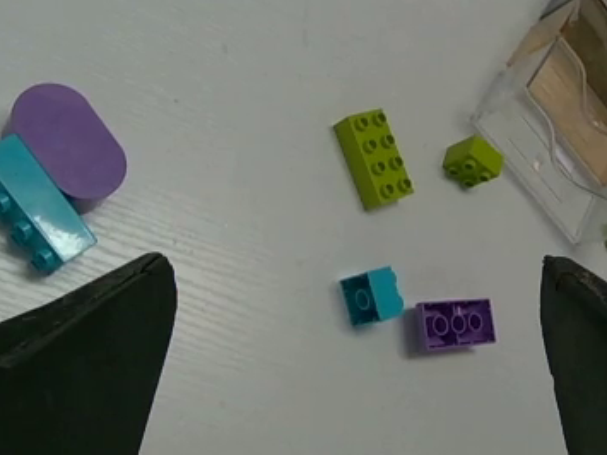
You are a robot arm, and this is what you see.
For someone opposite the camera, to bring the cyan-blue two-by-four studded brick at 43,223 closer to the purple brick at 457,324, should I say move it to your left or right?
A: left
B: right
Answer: A
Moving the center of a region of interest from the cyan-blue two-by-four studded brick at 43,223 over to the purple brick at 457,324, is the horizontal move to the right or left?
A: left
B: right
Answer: B
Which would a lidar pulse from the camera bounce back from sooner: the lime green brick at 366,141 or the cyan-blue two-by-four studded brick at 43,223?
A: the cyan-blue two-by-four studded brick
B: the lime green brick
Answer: A
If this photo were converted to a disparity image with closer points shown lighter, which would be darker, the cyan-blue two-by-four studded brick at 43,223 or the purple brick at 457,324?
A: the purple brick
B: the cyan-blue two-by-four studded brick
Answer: A
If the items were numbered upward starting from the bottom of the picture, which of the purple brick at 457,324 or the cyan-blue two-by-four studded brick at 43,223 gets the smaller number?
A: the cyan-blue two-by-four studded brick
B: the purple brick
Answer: B
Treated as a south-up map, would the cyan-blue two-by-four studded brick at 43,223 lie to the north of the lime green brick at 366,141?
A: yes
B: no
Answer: A
